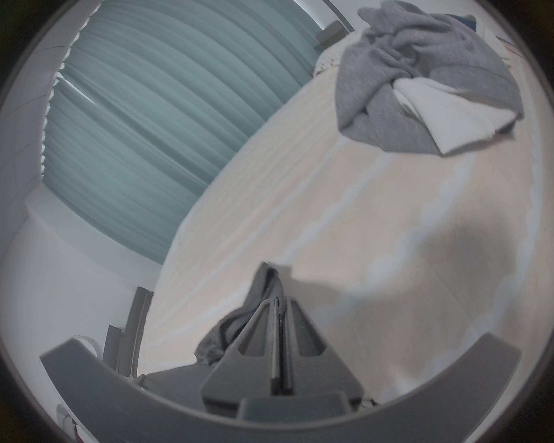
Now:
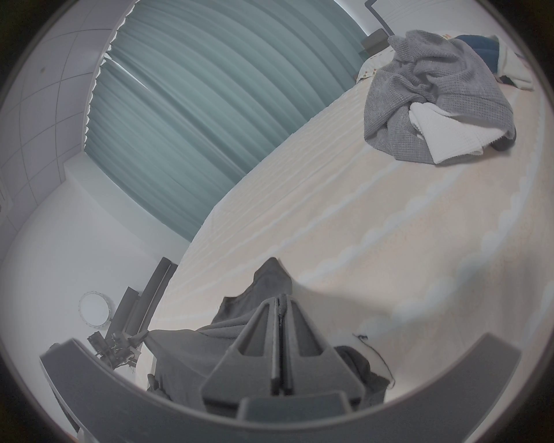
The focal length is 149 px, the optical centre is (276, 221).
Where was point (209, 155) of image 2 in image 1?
[167, 170]
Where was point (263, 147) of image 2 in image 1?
[223, 154]
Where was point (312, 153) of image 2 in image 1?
[275, 155]
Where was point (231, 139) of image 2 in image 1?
[189, 150]
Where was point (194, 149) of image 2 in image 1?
[151, 165]
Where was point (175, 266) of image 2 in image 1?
[151, 293]
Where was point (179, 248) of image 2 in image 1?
[152, 274]
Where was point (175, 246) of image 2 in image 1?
[147, 272]
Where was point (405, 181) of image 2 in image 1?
[407, 180]
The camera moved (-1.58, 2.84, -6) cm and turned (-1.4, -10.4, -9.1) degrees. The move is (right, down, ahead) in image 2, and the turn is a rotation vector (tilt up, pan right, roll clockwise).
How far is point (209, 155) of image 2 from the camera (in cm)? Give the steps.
Match in image 1: (167, 170)
Lens distortion: too large to triangulate
Depth by eye ≈ 138.7 cm
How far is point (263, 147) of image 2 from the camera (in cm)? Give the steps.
Match in image 1: (223, 154)
Lens distortion: too large to triangulate
Depth by eye ≈ 131.6 cm
